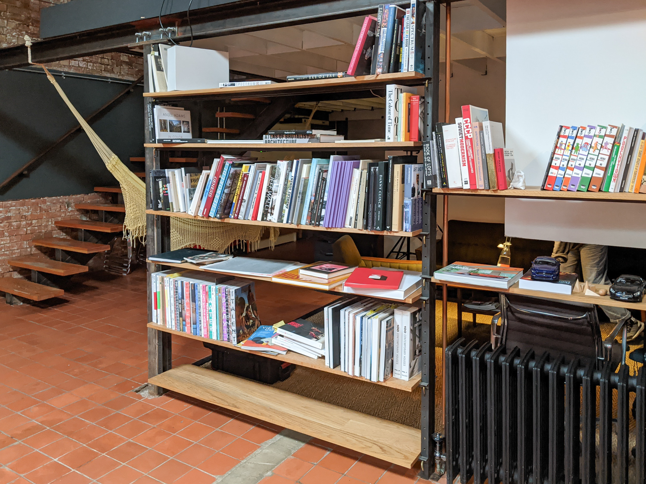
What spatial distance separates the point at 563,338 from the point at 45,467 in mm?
2427

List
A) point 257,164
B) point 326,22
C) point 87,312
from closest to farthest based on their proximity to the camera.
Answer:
point 257,164, point 326,22, point 87,312

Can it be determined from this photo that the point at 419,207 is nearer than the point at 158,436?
Yes

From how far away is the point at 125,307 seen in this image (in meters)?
4.82

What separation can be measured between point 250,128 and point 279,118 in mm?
326

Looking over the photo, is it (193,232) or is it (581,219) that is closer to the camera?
(581,219)

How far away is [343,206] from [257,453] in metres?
1.26

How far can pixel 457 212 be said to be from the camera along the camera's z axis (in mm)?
5965

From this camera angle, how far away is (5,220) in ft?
17.4

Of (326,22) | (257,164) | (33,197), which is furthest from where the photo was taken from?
(33,197)

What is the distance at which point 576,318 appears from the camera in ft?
7.27

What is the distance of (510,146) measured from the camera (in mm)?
2246

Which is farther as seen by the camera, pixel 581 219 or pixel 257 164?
pixel 257 164

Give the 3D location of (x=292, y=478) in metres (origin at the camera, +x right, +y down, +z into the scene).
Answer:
(-0.13, 1.05, 2.28)

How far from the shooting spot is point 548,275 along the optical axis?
6.55 ft

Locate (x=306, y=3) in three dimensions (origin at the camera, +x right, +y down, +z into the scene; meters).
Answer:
(-0.07, -1.07, 2.31)

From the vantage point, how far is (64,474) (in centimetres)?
231

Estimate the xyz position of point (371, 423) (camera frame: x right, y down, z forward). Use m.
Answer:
(0.24, 0.88, 2.51)

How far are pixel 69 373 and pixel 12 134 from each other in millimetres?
3171

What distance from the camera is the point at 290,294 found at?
5375 millimetres

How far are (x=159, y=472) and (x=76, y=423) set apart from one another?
72cm

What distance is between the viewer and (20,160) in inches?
213

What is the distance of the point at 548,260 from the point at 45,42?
3.69 meters
